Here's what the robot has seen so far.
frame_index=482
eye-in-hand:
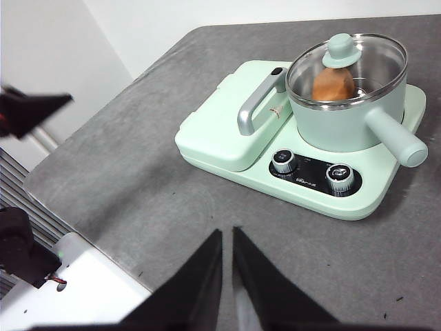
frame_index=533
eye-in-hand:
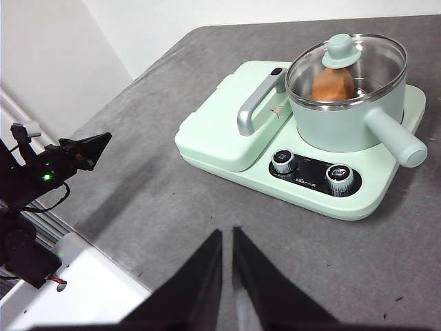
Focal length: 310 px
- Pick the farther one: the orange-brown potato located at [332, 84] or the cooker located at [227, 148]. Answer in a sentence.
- When the orange-brown potato located at [332, 84] and the cooker located at [227, 148] are compared by camera distance, the farther is the cooker.
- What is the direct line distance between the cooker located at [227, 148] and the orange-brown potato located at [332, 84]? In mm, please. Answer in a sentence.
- The distance from the cooker located at [227, 148] to the orange-brown potato located at [332, 84] is 177 mm.
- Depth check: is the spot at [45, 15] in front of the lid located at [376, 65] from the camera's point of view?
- nope
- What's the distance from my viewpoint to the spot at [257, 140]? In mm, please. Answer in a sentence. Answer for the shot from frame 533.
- From the lens, the spot at [257, 140] is about 485 mm away.
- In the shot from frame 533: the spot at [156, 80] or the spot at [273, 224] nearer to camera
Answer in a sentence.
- Out of the spot at [156, 80] and the spot at [273, 224], closest to the camera is the spot at [273, 224].
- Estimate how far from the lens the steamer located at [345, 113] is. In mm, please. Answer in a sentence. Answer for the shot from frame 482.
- The camera sees the steamer located at [345, 113] at a depth of 390 mm.
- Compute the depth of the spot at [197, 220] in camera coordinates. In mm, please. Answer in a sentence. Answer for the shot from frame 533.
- From where the picture was taken, the spot at [197, 220] is about 526 mm away.
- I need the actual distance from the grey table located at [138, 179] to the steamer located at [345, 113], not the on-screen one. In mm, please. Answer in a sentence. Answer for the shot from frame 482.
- Going straight from the grey table located at [138, 179] to the steamer located at [345, 113] covers 437 mm.
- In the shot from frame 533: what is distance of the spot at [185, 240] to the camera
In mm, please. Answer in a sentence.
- The z-distance from the camera to the spot at [185, 240] is 507 mm.
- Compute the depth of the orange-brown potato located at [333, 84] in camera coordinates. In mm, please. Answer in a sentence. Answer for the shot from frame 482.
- The camera's distance to the orange-brown potato located at [333, 84] comes out to 425 mm.
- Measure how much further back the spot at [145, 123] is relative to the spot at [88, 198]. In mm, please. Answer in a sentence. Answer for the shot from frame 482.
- Compared with the spot at [88, 198], the spot at [145, 123] is farther from the lens by 126 mm.
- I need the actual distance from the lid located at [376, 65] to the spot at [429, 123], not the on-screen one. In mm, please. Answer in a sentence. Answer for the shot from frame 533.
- A string stretched from the lid located at [376, 65] to the spot at [429, 123] would measure 143 mm.
